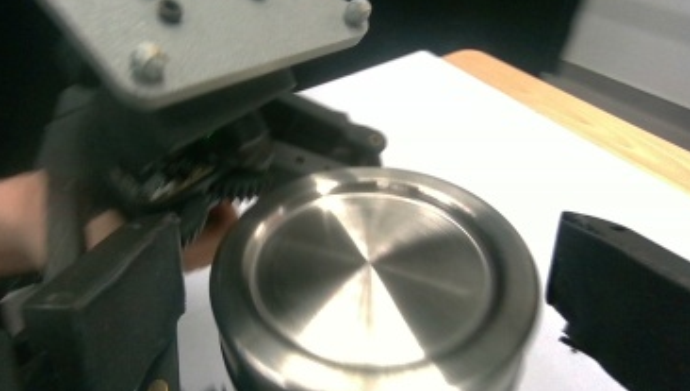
Which is the more distant of the spot at pixel 379,163 and the spot at pixel 80,265?
=> spot at pixel 379,163
Depth-wise, the spot at pixel 195,174 or the spot at pixel 672,244: which comes first?
=> spot at pixel 195,174
Could you figure out which of the spot at pixel 0,359 and the spot at pixel 223,23 is farther away?
=> spot at pixel 223,23
In this image, is the spot at pixel 487,250 over 6 cm away from the camera?
=> yes
I'm wondering how far the spot at pixel 80,265 is from the spot at pixel 487,250. I need it in cm. Just the number.
=> 7.8
Let me check the distance from the spot at pixel 0,359 to the spot at pixel 379,163. I need it in cm. Just the number.
=> 12.6
